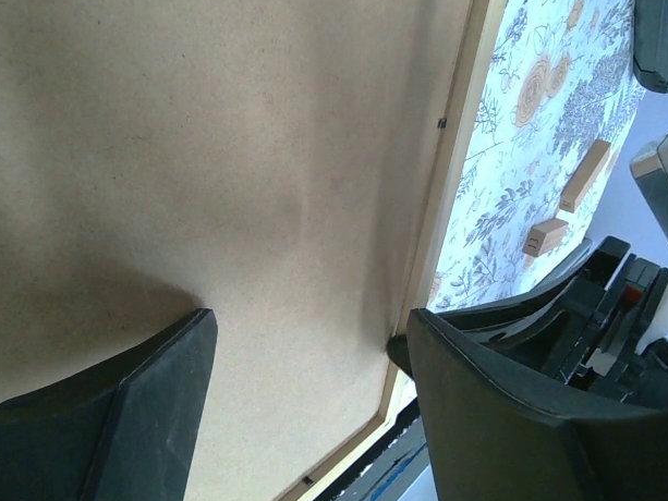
| farther from camera (pixel x=561, y=258 vs pixel x=566, y=196) | Pixel x=561, y=258 |
| measured depth of pixel x=101, y=106 | 3.9 inches |
| depth offset pixel x=438, y=345 relative to pixel x=47, y=22 | 1.1 inches |
| real distance pixel x=47, y=22 to pixel x=101, y=106 | 0.7 inches |
| pixel x=631, y=289 camera depth | 7.6 inches |
| viewer distance to pixel x=204, y=60 | 4.5 inches |
